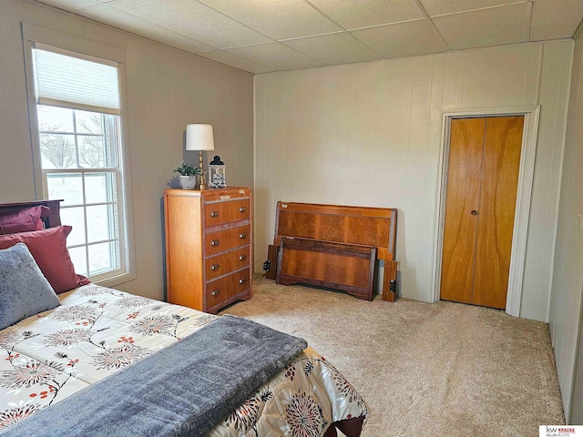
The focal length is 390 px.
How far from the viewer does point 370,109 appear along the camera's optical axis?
4172mm

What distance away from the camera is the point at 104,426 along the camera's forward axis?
1.12m

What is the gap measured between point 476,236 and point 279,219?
7.11 ft

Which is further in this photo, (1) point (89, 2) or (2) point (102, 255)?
(2) point (102, 255)

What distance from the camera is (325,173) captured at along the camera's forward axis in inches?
177

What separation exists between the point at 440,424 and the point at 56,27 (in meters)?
3.52

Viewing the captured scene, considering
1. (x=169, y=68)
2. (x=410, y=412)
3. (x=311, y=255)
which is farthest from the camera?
(x=311, y=255)

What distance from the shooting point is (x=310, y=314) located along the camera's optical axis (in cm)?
369

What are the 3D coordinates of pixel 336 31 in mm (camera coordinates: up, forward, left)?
(1515, 3178, -365)

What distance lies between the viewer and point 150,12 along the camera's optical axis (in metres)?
2.78

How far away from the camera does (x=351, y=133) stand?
4305 millimetres

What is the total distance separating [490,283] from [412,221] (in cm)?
96

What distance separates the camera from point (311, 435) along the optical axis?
1.56m

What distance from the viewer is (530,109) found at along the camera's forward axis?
344 cm

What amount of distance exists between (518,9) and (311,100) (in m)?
2.25

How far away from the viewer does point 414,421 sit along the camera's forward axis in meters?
2.16

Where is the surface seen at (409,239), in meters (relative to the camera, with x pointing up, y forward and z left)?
(-0.23, 4.13, -1.24)

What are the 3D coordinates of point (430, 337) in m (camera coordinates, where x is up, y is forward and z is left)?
(-0.98, 3.24, -1.15)

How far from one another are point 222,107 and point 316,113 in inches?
41.4

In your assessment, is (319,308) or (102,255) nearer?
(102,255)

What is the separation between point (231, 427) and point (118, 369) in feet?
1.76

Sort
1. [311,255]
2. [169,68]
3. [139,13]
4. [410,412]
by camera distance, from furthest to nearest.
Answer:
[311,255]
[169,68]
[139,13]
[410,412]

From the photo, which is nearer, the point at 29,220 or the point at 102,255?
the point at 29,220
